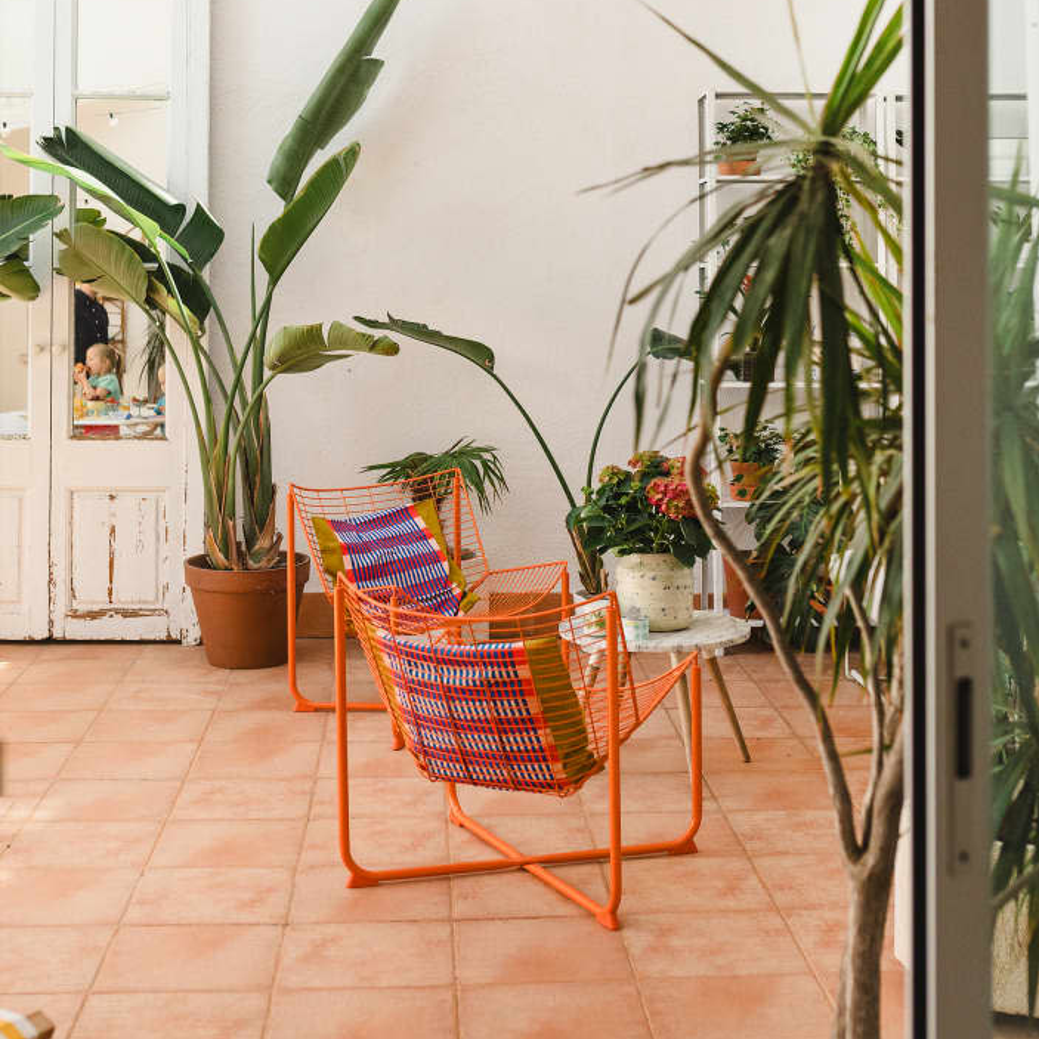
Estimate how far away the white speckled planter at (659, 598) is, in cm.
405.1
